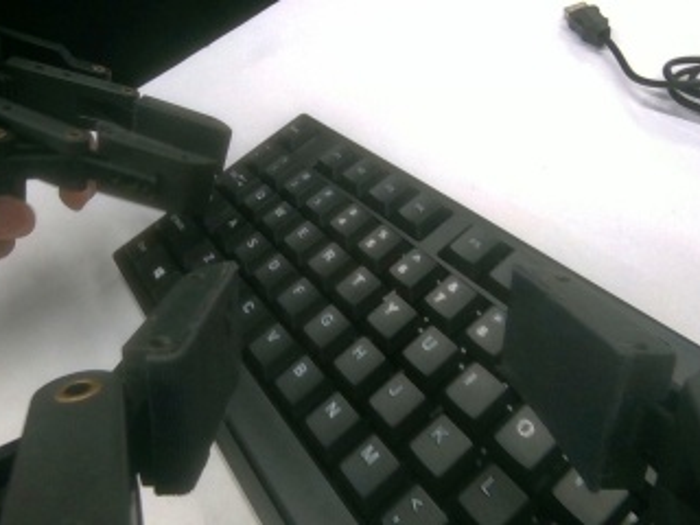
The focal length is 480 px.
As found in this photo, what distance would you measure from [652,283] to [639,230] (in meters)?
0.024

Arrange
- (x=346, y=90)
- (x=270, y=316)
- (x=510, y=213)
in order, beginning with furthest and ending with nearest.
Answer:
(x=346, y=90), (x=510, y=213), (x=270, y=316)

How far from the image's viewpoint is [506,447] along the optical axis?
131mm

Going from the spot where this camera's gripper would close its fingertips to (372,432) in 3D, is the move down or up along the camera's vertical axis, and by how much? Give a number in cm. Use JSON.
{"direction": "down", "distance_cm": 4.4}

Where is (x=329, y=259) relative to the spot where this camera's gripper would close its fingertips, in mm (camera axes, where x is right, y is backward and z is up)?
(-12, -77, 10)

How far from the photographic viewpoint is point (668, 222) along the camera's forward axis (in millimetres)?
184

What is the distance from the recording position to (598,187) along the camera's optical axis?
20.2 centimetres

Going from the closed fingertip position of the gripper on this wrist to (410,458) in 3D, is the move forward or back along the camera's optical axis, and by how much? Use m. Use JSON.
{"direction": "forward", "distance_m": 0.025}

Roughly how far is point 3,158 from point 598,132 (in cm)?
23.9

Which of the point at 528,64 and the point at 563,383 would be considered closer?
the point at 563,383

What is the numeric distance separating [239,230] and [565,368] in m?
0.162

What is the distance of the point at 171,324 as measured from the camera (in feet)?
0.238

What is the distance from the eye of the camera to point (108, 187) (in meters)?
0.163

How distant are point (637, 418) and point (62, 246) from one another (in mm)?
291

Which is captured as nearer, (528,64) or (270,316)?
(270,316)

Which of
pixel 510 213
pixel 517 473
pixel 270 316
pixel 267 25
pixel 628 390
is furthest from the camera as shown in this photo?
pixel 267 25

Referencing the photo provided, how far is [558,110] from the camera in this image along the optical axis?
0.777 feet

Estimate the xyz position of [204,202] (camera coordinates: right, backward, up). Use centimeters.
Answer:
(-5.4, -17.4, 2.2)

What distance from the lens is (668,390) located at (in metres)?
0.069

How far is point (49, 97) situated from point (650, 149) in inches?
9.83

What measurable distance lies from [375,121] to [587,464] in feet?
0.726

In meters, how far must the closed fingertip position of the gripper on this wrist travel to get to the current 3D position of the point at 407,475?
0.059

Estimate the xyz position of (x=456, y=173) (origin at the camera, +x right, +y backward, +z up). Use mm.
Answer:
(50, -227, 42)

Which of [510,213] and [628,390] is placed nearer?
[628,390]

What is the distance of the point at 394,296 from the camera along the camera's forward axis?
6.75 inches

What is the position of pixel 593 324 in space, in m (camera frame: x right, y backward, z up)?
(0.038, -0.076, -0.010)

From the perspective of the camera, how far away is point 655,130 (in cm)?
21.4
